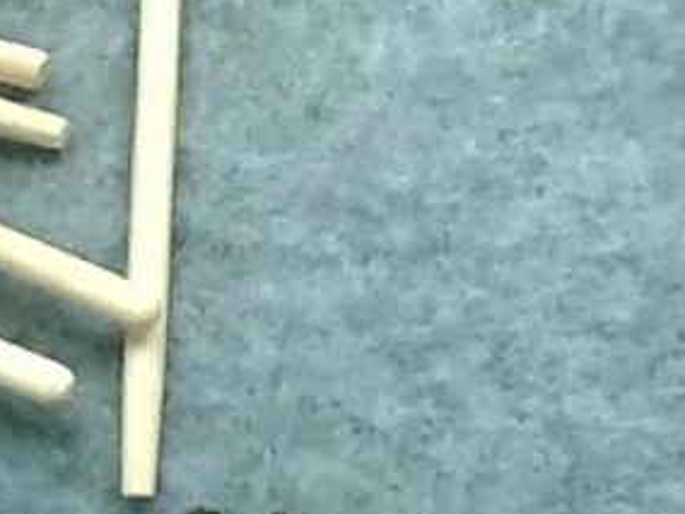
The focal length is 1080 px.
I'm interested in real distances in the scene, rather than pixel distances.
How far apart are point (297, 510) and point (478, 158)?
54mm

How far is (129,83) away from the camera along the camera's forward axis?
15.6cm

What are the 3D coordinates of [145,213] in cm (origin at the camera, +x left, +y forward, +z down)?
(2.6, 14.6, -0.6)

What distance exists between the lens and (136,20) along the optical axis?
15.9cm

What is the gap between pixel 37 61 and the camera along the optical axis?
0.15m

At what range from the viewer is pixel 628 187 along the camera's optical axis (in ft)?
0.49

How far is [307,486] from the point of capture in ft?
0.46

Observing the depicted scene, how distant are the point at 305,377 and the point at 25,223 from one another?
0.04 m

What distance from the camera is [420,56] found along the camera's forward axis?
6.13 inches

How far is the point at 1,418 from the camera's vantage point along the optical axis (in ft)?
0.47

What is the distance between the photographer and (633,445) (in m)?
0.14

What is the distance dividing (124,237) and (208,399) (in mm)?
26

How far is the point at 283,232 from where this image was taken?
0.15m

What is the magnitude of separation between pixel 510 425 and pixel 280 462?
0.100ft

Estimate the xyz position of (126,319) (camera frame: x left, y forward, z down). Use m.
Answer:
(0.028, 0.141, 0.008)

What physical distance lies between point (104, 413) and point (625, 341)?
0.228 ft

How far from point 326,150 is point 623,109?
4.1 cm

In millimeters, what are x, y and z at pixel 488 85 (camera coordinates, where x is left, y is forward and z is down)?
(-20, 154, -24)
